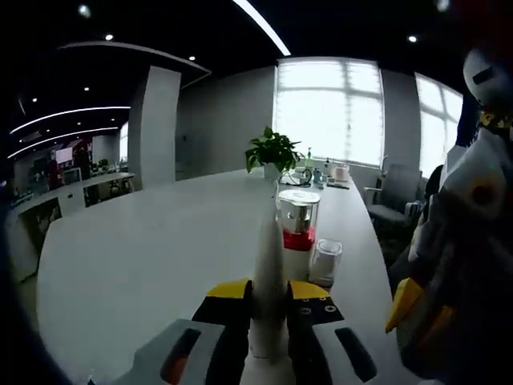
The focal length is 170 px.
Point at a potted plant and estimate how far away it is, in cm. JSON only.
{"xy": [273, 152], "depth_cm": 109.8}
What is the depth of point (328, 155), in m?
2.285
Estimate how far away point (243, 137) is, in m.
2.635
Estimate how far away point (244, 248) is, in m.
0.362
